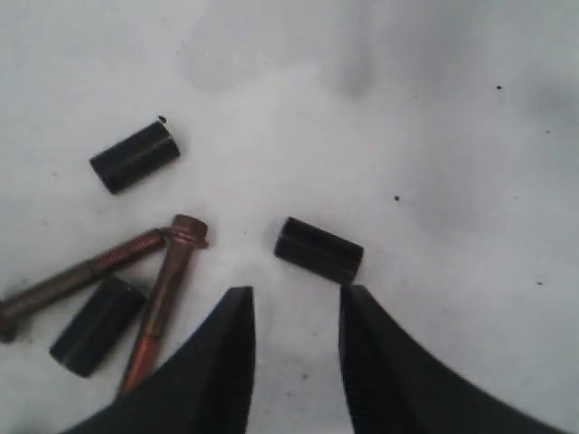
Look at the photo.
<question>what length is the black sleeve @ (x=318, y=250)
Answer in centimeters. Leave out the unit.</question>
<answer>3.4</answer>
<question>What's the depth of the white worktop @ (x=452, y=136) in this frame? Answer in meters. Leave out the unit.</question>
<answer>0.219</answer>
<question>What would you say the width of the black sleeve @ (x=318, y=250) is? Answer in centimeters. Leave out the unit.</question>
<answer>1.7</answer>
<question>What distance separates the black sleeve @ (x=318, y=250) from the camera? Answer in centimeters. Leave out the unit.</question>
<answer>17.8</answer>
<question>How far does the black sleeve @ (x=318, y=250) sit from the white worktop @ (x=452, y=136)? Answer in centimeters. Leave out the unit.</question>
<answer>9.4</answer>
